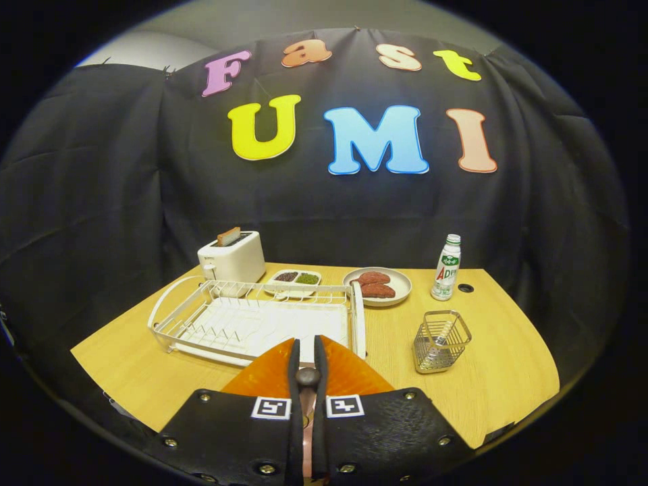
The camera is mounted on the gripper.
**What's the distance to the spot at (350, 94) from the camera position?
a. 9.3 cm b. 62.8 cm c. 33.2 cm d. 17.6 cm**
b

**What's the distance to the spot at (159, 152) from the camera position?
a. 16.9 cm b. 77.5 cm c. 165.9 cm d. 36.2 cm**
b

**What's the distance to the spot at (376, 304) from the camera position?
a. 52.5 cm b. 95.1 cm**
a

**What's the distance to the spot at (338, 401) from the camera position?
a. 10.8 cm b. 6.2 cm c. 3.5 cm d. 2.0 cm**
b

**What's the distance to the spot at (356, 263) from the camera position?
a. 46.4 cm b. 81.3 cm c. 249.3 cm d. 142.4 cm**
b

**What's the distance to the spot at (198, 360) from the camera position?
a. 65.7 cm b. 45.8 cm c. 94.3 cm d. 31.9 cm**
d

